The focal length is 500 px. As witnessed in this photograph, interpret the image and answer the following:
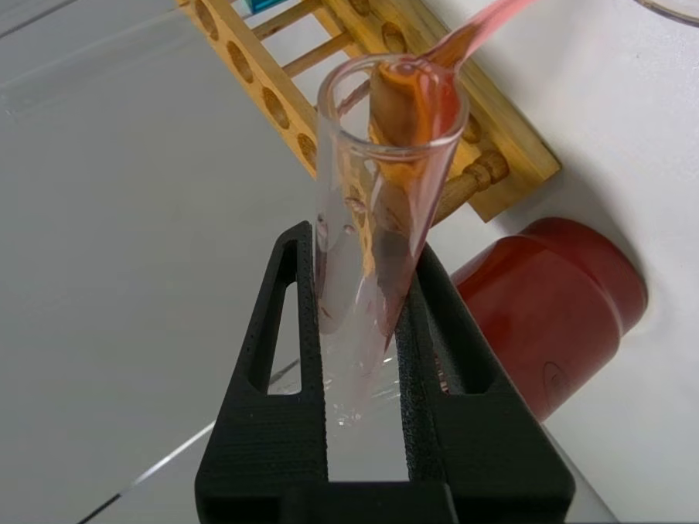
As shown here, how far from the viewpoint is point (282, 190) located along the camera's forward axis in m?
0.440

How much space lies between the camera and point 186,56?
1.484 ft

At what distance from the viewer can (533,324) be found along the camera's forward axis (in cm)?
21.9

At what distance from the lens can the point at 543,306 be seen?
0.223m

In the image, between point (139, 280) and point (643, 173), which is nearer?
point (643, 173)

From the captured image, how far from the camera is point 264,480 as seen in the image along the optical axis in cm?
6.8

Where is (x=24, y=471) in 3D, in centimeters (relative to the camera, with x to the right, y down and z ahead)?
(-25.3, 16.3, 36.6)

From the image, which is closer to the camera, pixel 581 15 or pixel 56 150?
pixel 581 15

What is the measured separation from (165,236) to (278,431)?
0.374m

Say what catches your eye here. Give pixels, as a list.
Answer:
- tube (388,177)

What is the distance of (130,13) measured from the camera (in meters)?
0.453

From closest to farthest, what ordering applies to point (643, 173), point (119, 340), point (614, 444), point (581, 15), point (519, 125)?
point (581, 15), point (643, 173), point (519, 125), point (614, 444), point (119, 340)

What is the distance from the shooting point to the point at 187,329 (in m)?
0.404

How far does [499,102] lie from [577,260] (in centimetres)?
8.1

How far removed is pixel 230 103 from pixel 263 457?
428mm

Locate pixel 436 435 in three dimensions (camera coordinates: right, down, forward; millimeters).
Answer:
(13, 26, 75)

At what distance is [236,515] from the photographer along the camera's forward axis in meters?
0.067

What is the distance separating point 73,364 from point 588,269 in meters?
0.372
